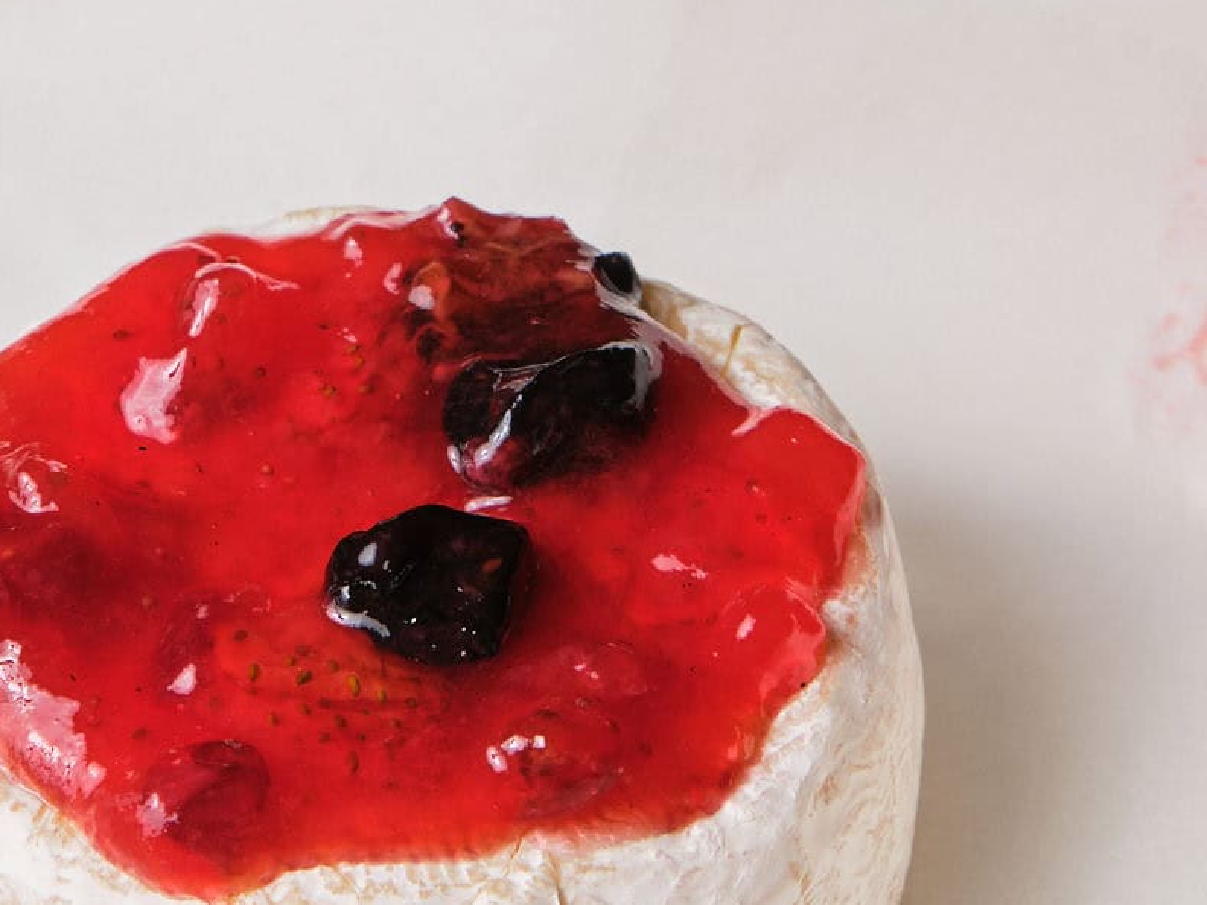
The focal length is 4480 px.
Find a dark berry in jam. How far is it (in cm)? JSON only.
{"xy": [548, 414], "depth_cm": 43.8}
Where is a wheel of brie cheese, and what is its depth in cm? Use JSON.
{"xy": [387, 712], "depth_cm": 42.6}
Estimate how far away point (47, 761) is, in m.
0.430
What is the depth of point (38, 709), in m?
0.432
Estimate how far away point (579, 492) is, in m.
0.440
